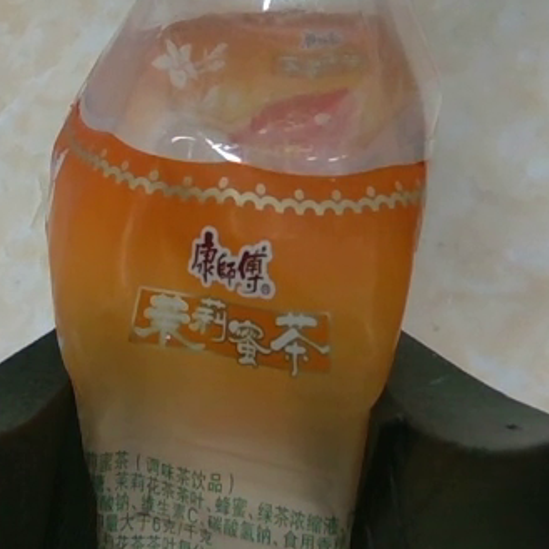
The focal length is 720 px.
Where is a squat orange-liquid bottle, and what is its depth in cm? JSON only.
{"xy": [247, 135], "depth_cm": 8.2}
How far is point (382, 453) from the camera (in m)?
0.073
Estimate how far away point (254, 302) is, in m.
0.079
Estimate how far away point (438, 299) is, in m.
0.268
